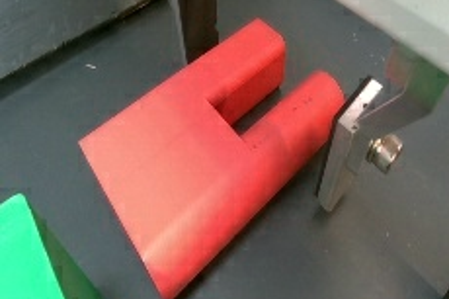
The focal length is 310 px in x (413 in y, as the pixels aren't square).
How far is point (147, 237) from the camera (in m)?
0.102
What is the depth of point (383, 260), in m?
0.123
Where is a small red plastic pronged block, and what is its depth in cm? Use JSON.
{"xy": [180, 180], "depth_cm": 11.2}
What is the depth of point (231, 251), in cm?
12.6
